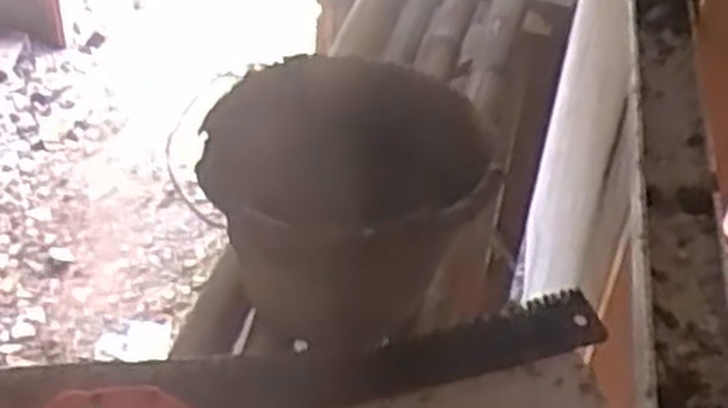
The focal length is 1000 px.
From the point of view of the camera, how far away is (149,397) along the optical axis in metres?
0.803

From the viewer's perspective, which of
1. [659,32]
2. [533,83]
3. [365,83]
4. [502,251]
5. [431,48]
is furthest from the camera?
[502,251]

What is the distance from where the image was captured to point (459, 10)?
63.33 inches

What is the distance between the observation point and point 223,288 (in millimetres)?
1009

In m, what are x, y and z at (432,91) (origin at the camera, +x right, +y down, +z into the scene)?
(0.069, -0.113, 1.002)

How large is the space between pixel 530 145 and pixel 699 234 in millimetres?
918

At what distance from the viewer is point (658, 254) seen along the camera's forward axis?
87.4 centimetres

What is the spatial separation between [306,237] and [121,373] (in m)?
0.194

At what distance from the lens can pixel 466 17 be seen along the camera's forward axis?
5.315 feet

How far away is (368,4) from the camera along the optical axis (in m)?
1.579

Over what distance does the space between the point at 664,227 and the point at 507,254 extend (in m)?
1.090

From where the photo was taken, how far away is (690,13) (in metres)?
1.141

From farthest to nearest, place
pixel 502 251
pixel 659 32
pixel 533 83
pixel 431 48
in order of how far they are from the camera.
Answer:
1. pixel 502 251
2. pixel 533 83
3. pixel 431 48
4. pixel 659 32

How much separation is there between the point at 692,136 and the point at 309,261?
40.8 centimetres

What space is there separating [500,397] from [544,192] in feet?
6.043

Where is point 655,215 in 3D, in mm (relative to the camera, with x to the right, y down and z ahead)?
(266, 10, 915)

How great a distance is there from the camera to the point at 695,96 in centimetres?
107.3

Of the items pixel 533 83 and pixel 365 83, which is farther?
pixel 533 83

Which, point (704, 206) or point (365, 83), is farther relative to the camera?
point (365, 83)

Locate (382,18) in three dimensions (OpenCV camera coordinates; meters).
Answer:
(0.029, -0.295, 1.585)

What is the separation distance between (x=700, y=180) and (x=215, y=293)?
48.5 centimetres

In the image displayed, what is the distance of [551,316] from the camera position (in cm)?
94.5

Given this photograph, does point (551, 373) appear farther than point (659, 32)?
No
